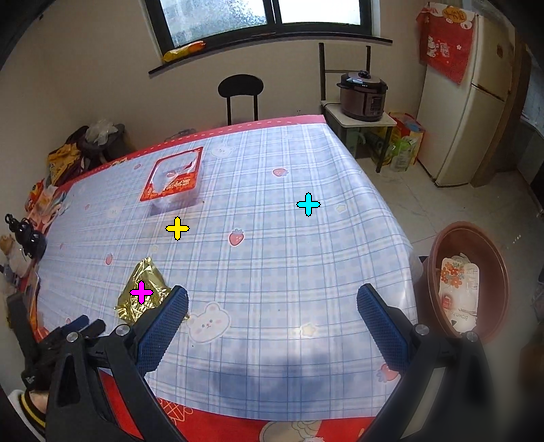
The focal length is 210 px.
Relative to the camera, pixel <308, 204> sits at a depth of 350mm.
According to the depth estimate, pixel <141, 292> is 275mm from the camera.
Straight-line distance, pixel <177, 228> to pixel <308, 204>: 243mm.
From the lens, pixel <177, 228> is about 366mm away.
